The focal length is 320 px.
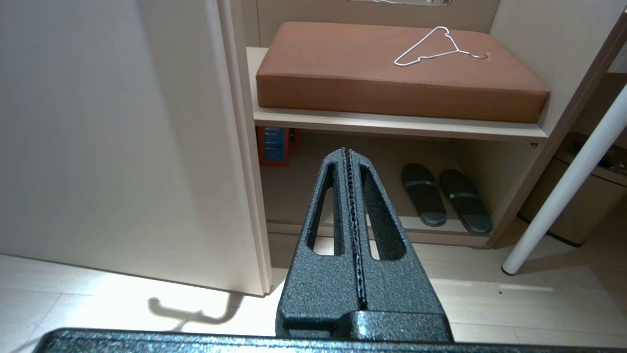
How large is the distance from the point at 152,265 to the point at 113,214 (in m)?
0.20

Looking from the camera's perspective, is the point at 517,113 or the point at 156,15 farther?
the point at 517,113

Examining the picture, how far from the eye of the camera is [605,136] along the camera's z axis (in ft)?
1.99

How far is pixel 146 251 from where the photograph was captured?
804 mm

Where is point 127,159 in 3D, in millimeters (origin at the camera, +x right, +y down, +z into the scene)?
(-354, -31, 605)

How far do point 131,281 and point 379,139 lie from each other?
98.6cm

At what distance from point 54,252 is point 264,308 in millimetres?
614

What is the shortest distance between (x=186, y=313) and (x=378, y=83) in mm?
753

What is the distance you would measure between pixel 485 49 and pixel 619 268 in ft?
2.51

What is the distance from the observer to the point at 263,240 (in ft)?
2.37

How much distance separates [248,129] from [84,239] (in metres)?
0.61

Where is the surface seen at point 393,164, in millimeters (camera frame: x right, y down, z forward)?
(307, -42, 1187)

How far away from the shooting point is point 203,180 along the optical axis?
0.61m

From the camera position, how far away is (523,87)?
71.0cm

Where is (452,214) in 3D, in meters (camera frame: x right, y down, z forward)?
(0.445, 0.124, 0.993)

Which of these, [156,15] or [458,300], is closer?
[156,15]

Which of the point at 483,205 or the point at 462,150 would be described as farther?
the point at 462,150

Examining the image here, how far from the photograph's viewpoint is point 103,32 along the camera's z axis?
1.469ft

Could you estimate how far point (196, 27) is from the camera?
0.42 meters

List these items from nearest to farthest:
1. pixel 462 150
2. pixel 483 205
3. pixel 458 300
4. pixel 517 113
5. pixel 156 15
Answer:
pixel 156 15, pixel 517 113, pixel 458 300, pixel 483 205, pixel 462 150

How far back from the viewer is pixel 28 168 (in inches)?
26.46

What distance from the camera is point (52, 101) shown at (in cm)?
54.5

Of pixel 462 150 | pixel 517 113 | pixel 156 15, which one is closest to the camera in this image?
pixel 156 15
